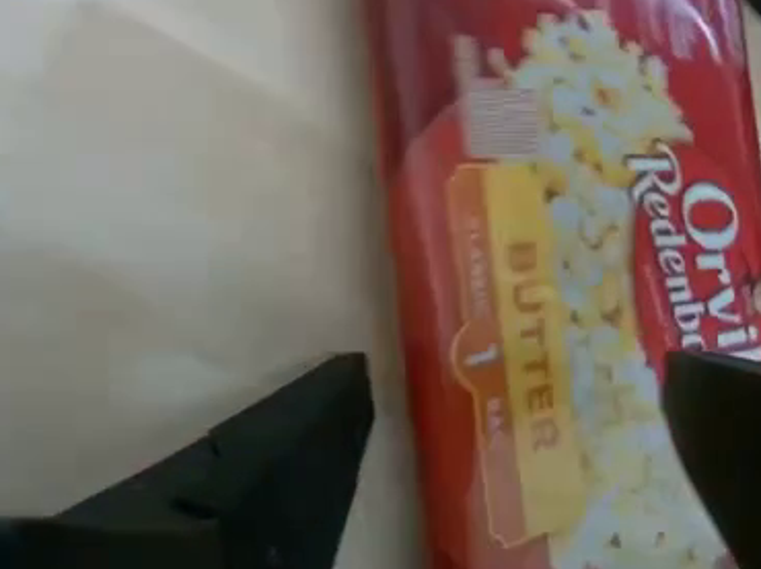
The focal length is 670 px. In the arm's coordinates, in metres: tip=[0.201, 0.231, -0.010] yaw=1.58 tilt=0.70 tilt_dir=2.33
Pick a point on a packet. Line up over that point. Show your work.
Packet: pixel (583, 229)
Where the gripper would land: (505, 383)
Gap right in the picture ≈ 0.015 m
Gap up in the picture ≈ 0.027 m
Picture right, in the arm's axes = (cos(yaw), sin(yaw)) = (cos(1.58), sin(1.58)) = (-0.009, 1.000)
Picture up, in the arm's axes = (-sin(yaw), cos(yaw)) = (-1.000, -0.009)
Move = gap right × picture right + gap up × picture up = 0.015 × (-0.009, 1.000) + 0.027 × (-1.000, -0.009) = (-0.027, 0.015) m
New position = tip + move = (0.201, 0.231) + (-0.027, 0.015) = (0.174, 0.246) m
Distance to move = √((-0.027)² + 0.015²) = 0.031 m
Lined up to begin with (within 0.02 m)? 0.031 ≥ 0.02, so no
